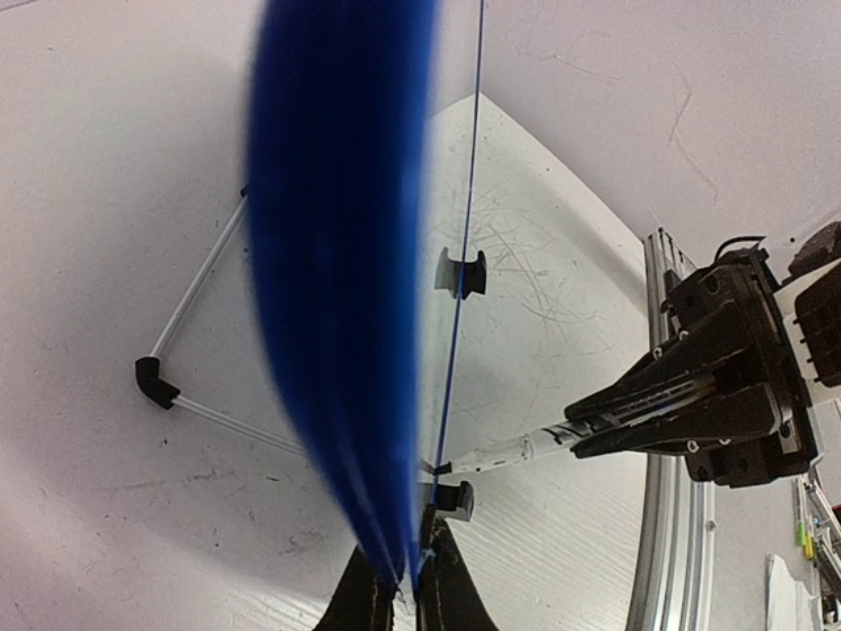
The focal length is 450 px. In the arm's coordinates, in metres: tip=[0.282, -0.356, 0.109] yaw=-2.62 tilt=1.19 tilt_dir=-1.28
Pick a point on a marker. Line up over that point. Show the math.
Marker: pixel (553, 439)
Where the gripper would land: (285, 564)
Error right in the image ≈ 0.067 m
Error up in the image ≈ 0.041 m
Image right, in the arm's axes = (cos(yaw), sin(yaw)) = (cos(-2.62), sin(-2.62)) = (-0.867, -0.498)
Image up, in the arm's axes = (-sin(yaw), cos(yaw)) = (0.498, -0.867)
Move = error right * image right + error up * image up = 0.067 * (-0.867, -0.498) + 0.041 * (0.498, -0.867) = (-0.038, -0.069) m
Goal = tip + move = (0.282, -0.356) + (-0.038, -0.069) = (0.244, -0.425) m
Distance to move = sqrt((-0.038)^2 + (-0.069)^2) = 0.079 m
Lined up already (within 0.02 m)? 0.079 >= 0.02, so no
